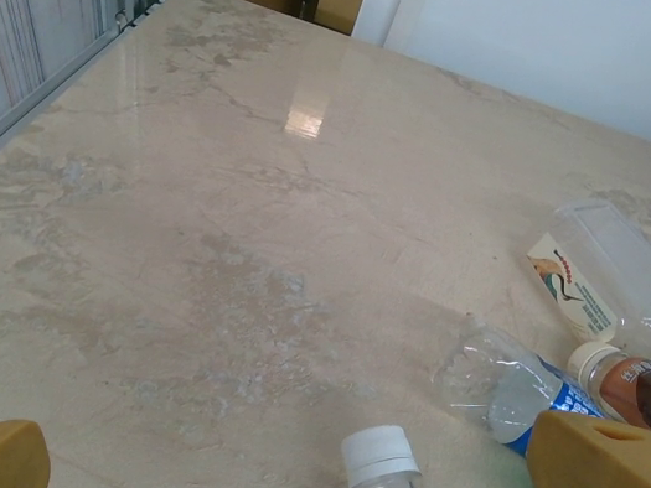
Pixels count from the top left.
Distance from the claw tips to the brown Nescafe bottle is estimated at 10 inches.
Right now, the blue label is 8 inches from the gripper tips.
